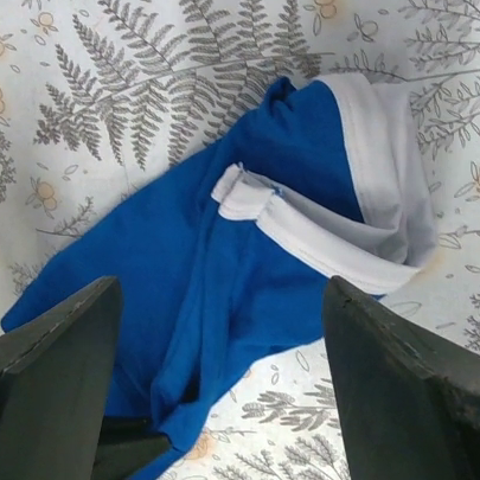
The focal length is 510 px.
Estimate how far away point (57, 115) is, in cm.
27.3
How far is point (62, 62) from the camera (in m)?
0.26
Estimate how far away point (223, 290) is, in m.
0.26
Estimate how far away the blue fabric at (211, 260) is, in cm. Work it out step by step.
Physical size ≈ 10.9 cm
Endpoints: (147, 186), (287, 349)
Apparent size = √((287 − 147)² + (349 − 186)²) = 215 px
Depth = focal length × physical size / apparent size = 510 × 10.9 / 215 = 25.9 cm
